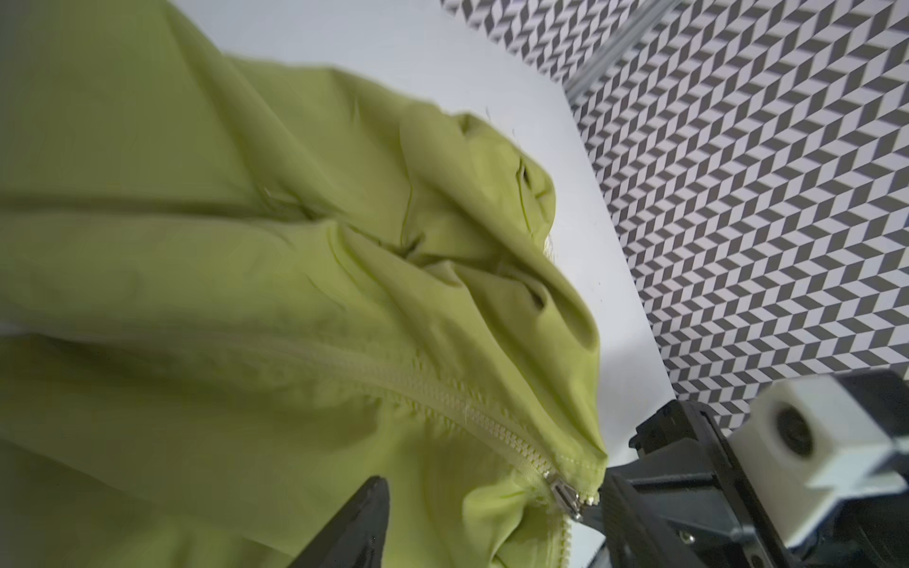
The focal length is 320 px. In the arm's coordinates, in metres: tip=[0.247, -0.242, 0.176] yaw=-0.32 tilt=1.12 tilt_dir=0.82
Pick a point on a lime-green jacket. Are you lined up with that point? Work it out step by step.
Lime-green jacket: pixel (295, 308)
Where the gripper would land if lowered vertically: (321, 492)
Offset right in the image ≈ -0.048 m
Offset up in the image ≈ 0.080 m
Image right, in the arm's axes = (cos(yaw), sin(yaw)) = (cos(-0.32), sin(-0.32)) = (0.949, -0.315)
Image up, in the arm's axes = (-sin(yaw), cos(yaw)) = (0.315, 0.949)
Move = offset right · image right + offset up · image up = -0.048 · (0.949, -0.315) + 0.080 · (0.315, 0.949) = (-0.020, 0.091) m
New position = tip + move = (0.247, -0.242) + (-0.020, 0.091) = (0.227, -0.151) m
Distance to move = √((-0.020)² + 0.091²) = 0.093 m
Lined up (within 0.02 m)? 0.093 ≥ 0.02, so no
